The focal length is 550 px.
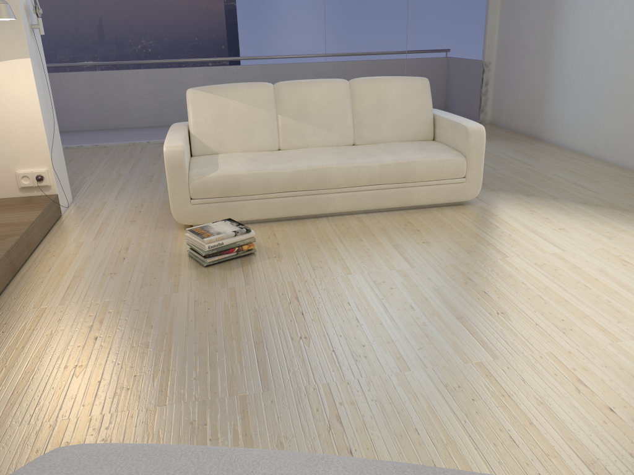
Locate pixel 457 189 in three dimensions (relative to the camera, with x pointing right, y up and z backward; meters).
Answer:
(0.99, 0.34, -3.87)

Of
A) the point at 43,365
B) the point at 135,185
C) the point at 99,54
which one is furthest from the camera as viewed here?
the point at 99,54

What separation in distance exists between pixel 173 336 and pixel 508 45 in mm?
5715

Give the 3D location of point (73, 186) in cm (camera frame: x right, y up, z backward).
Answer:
(-210, 44, -473)

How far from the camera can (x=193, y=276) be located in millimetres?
2932

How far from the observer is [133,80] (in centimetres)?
717

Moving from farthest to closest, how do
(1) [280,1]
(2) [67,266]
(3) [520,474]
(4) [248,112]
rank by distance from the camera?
(1) [280,1], (4) [248,112], (2) [67,266], (3) [520,474]

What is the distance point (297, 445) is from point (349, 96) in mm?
3004

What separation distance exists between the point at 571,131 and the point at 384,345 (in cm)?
424

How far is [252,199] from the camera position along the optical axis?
3627 mm

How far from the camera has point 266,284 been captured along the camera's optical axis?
282cm

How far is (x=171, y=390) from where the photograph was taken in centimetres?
200

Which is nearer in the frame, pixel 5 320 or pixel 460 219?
pixel 5 320

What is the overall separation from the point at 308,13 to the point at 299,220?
3522mm

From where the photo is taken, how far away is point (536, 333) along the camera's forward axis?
7.55 feet

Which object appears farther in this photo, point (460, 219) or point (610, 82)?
point (610, 82)

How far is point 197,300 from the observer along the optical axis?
8.75ft

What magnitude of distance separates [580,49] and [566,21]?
14.9 inches

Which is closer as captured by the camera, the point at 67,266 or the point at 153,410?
the point at 153,410

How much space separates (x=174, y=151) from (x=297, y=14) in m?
3.52

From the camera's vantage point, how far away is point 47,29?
9.68m

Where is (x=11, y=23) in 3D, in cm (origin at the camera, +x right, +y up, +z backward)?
(-195, 136, -350)

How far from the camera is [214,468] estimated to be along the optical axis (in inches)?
20.0
